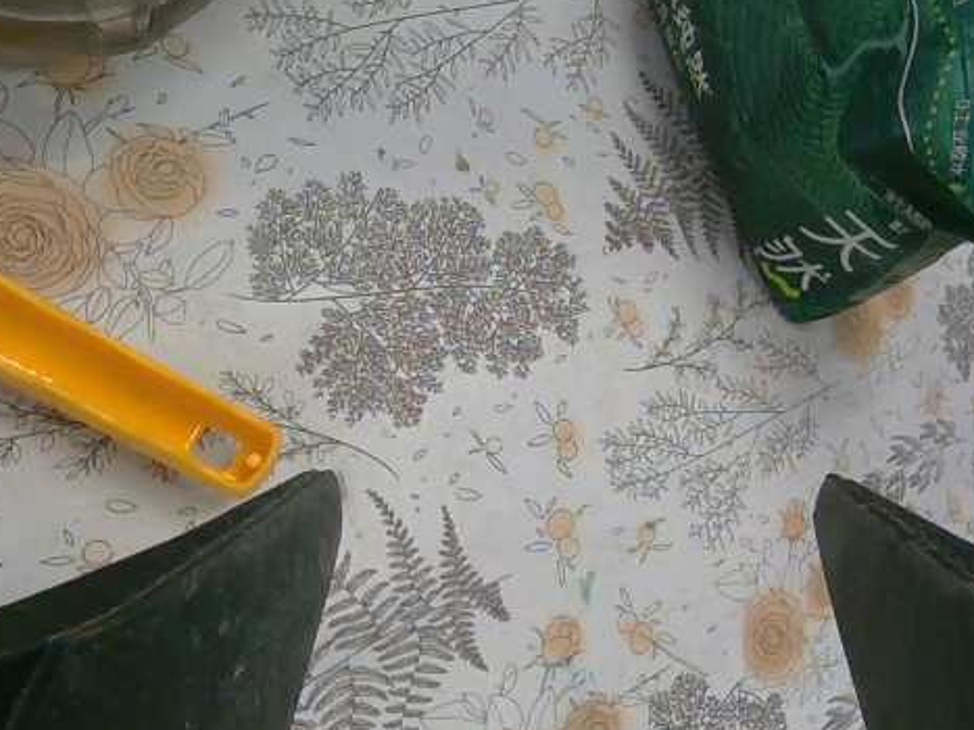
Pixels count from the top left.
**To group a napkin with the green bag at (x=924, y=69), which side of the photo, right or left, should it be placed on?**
right

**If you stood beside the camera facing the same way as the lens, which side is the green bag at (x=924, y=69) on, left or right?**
right

